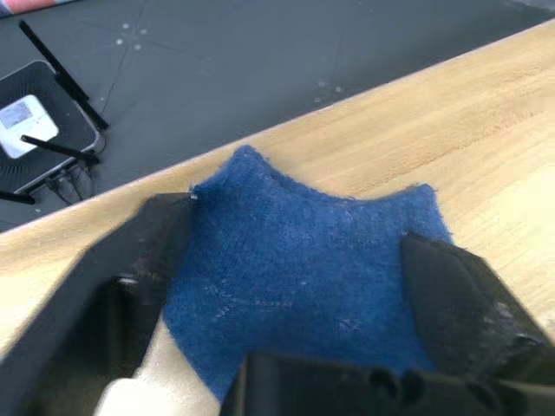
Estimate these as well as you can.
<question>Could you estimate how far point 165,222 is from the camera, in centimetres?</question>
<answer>7.7</answer>
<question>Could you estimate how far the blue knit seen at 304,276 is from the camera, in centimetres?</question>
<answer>10.3</answer>
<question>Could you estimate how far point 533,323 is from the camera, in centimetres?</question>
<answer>6.4</answer>
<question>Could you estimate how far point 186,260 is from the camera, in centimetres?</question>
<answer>10.5</answer>
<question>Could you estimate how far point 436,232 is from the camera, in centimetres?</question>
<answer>11.6</answer>
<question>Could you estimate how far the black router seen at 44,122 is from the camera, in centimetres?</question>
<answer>82.9</answer>
